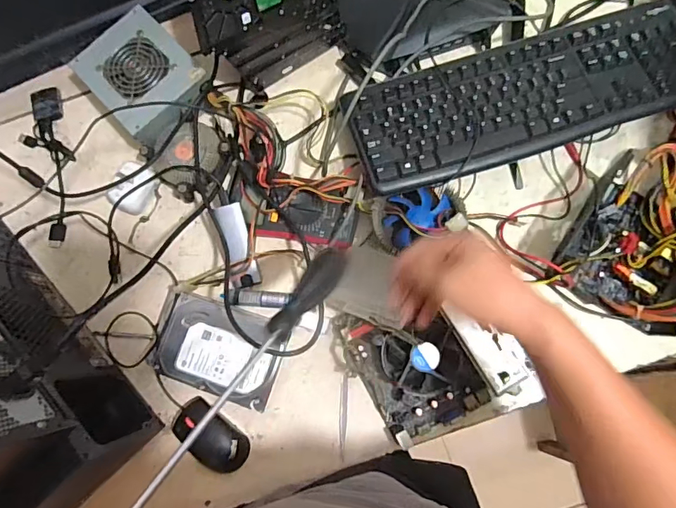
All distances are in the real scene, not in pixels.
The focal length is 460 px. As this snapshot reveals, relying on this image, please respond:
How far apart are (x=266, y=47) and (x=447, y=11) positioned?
23.6 centimetres

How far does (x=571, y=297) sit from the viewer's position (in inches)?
23.03

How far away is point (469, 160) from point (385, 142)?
102 mm

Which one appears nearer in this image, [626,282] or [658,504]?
[658,504]

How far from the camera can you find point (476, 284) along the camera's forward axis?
0.353m

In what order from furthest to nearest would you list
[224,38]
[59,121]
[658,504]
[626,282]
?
[59,121] → [626,282] → [224,38] → [658,504]

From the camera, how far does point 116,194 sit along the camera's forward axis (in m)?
0.591

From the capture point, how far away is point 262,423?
567 mm

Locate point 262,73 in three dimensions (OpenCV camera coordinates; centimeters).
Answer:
(-9.9, -23.6, 60.7)

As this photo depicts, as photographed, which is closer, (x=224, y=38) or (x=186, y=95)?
(x=224, y=38)

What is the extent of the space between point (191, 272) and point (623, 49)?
0.606 m

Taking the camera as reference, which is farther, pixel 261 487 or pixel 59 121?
pixel 59 121

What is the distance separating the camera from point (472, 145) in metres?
0.558

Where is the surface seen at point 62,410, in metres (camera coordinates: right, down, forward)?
(-0.243, 0.138, 0.395)

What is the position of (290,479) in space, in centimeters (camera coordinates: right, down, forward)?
(-5.8, 27.4, 55.6)

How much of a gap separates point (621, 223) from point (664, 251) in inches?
2.45

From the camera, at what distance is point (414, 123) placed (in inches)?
22.44

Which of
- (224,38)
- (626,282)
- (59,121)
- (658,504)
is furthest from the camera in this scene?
(59,121)

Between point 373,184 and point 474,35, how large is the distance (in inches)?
10.21

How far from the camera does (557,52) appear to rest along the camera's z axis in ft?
1.925

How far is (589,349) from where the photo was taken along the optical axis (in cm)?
33.7

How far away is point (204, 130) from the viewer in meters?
0.600

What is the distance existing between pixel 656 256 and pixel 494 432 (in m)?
0.788
